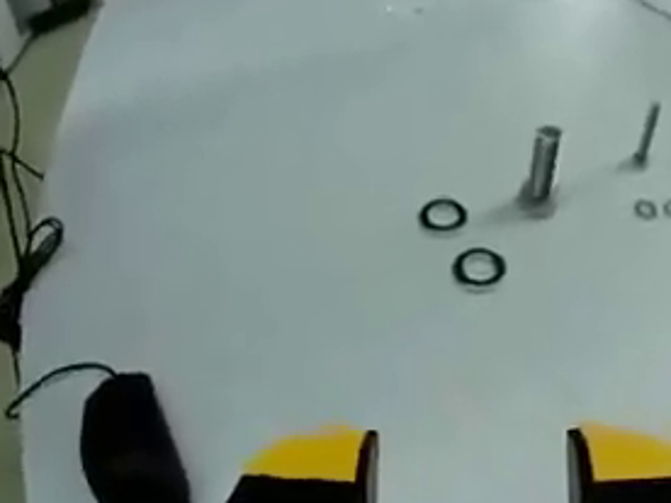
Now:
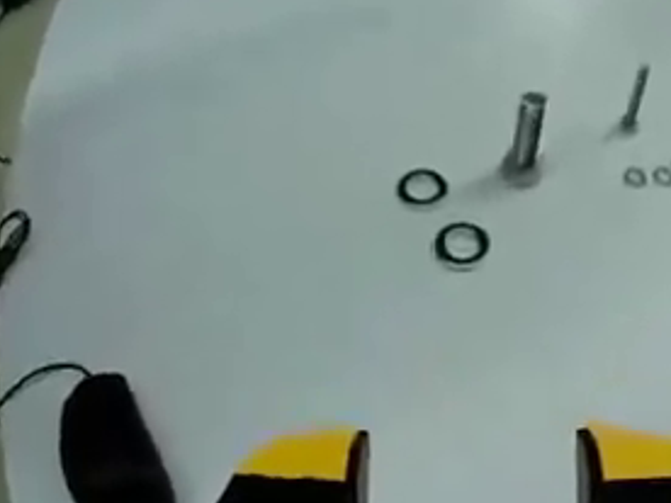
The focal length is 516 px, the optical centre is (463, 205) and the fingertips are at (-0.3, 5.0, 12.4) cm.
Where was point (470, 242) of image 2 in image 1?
[487, 266]
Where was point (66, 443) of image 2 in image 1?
[87, 438]
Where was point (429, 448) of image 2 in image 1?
[439, 458]
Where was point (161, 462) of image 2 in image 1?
[180, 460]
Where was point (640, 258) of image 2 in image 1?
[649, 285]
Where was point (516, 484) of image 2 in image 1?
[519, 494]
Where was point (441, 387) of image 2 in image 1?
[452, 401]
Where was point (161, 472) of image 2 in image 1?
[179, 470]
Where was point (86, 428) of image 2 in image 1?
[108, 425]
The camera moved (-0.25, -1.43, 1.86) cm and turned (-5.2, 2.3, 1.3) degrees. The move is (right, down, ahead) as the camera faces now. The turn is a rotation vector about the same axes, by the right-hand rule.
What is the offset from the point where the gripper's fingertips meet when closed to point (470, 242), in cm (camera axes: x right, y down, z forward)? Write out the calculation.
Match in image 1: (487, 266)
Lens distortion: small
With the camera's turn undone = (487, 266) rotated by (5.2, -2.3, -1.3) degrees = (467, 219)
Shift in y = 219 - 242 = -23 px
Pixels from centre = 219 - 205 = 14 px
Depth = (focal length * move down - pixels from centre * move ahead) / shift = (516 * (-1.43) - 14 * 1.86) / (-23) = (-737.88 - 26.04) / (-23) = -763.92 / (-23) = 33.2 cm
Right of the camera = (x - centre x) * depth / focal length = (470 - 463) * 33.2 / 516 = 0.5 cm
Down from the camera = (y - centre y) * depth / focal length = (242 - 205) * 33.2 / 516 = 2.4 cm
Offset = (right, down, depth) - fingertips = (0.5, 2.4, 33.2) - (-0.3, 5.0, 12.4) = (0.8, -2.6, 20.8) cm
Between the fingers? no
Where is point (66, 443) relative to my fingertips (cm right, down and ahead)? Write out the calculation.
Match in image 1: (87, 438)
Lens distortion: too large to triangulate
Depth: about 20.2 cm
Right of the camera: about -22.3 cm
Down from the camera: about 13.4 cm
Offset = (right, down, depth) - fingertips = (-22.3, 13.4, 20.2) - (-0.3, 5.0, 12.4) = (-22.0, 8.4, 7.8) cm
Between the fingers? no
